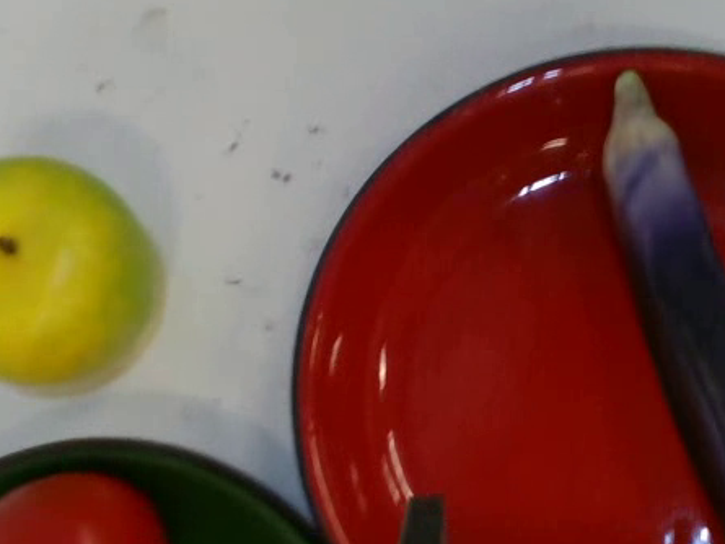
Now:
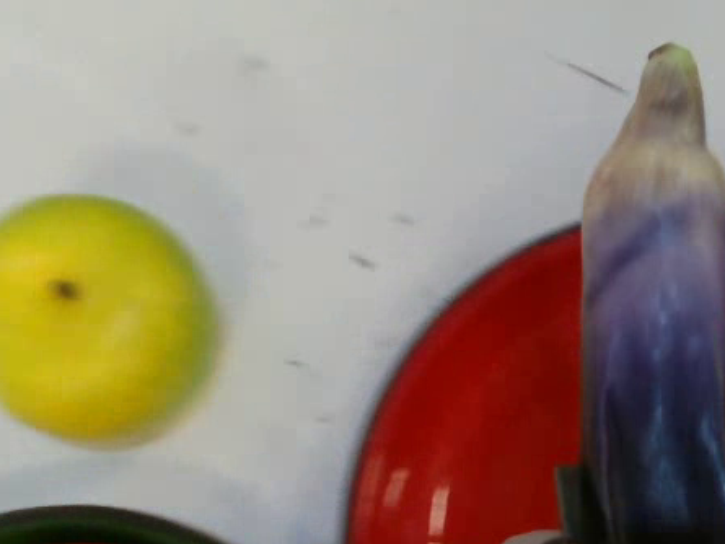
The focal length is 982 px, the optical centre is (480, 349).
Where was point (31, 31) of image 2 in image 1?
out of view
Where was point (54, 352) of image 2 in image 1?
[1, 302]
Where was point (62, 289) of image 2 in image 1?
[4, 245]
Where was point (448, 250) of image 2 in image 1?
[359, 154]
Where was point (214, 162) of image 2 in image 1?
[125, 105]
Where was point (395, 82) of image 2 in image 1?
[283, 0]
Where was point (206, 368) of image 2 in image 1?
[148, 299]
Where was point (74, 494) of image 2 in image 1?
[53, 433]
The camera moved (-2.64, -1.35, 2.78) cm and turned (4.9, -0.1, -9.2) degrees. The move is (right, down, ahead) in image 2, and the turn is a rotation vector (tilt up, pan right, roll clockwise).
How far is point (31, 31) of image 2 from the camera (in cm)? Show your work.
Same point in image 1: out of view, so can't triangulate
Estimated depth ≈ 42.6 cm
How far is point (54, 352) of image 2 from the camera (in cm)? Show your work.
Same point in image 1: (1, 302)
Lens distortion: small
With the camera's turn undone = (1, 302) rotated by (-4.9, 0.1, 9.2) degrees = (12, 310)
Disparity in x = 12 - 54 = -42 px
Pixels from centre = 12 - 480 = -468 px
Depth = (focal length × move right - pixels from centre × move ahead) / disparity = (982 × (-2.64) - (-468) × 2.78) / (-42) = (-2592.48 - (-1301.04)) / (-42) = -1291.44 / (-42) = 30.7 cm
